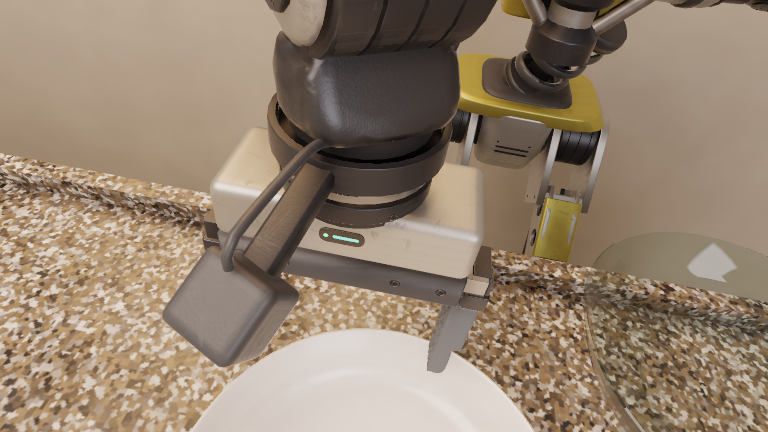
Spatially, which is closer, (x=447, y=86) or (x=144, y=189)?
(x=447, y=86)

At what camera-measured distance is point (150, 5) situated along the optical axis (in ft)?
3.776

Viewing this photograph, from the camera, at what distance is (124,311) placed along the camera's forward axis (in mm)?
358

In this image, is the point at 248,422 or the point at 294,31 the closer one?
the point at 294,31

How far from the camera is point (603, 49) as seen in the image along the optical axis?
659 mm

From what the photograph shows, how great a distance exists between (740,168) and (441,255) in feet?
4.568

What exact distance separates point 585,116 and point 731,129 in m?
0.659

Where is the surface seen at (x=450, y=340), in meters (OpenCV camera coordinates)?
(0.036, 0.068, 0.244)

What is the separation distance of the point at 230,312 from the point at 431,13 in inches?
3.72

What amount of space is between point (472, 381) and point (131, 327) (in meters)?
0.263

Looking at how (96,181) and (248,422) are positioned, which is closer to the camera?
(248,422)

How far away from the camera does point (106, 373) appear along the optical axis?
0.321 metres

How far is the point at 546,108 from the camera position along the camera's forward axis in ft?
2.493

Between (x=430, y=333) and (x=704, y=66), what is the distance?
1.071 meters

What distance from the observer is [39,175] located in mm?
429

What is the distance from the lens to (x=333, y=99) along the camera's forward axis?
134mm

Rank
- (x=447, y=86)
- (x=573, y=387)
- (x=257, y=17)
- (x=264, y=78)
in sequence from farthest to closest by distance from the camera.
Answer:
(x=264, y=78)
(x=257, y=17)
(x=573, y=387)
(x=447, y=86)

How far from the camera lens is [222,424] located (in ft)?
0.883

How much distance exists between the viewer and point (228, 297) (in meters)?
0.113

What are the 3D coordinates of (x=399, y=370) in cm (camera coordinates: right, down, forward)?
(1.1, 11.1, 32.1)

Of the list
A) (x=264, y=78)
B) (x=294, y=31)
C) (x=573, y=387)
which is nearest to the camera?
(x=294, y=31)

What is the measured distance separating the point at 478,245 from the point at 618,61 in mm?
1099

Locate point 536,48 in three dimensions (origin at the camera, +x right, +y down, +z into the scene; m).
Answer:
(0.213, -0.234, 0.624)
